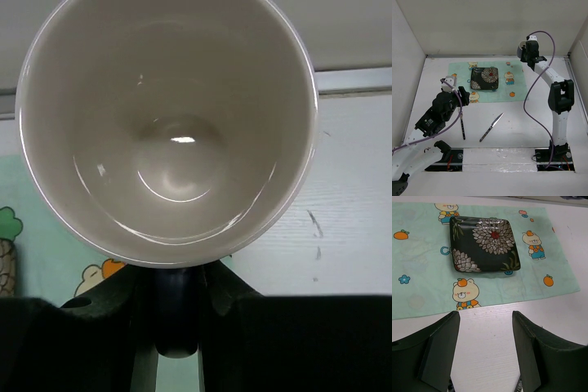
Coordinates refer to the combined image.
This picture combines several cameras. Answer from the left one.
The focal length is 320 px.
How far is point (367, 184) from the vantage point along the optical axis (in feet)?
0.97

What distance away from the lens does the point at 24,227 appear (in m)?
0.31

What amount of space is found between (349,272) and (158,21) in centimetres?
26.5

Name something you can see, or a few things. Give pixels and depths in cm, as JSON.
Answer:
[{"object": "white cup", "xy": [165, 130], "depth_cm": 13.1}]

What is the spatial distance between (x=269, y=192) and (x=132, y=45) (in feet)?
0.20

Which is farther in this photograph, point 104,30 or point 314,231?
point 314,231

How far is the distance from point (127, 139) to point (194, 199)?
0.04 m

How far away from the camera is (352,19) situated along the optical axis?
0.887ft

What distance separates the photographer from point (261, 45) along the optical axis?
0.302 ft

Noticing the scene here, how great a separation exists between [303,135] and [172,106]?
0.189 feet

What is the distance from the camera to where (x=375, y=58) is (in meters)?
0.32

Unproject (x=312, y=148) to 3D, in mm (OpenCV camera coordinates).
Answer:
(31, -12, 85)

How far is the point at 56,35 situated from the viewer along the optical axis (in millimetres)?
86

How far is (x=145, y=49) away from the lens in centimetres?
10.4

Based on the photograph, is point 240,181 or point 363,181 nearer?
point 240,181

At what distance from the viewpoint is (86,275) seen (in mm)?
299

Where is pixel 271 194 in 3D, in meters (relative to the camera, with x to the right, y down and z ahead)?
(0.022, 0.000, 0.093)

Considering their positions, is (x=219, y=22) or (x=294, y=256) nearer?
(x=219, y=22)
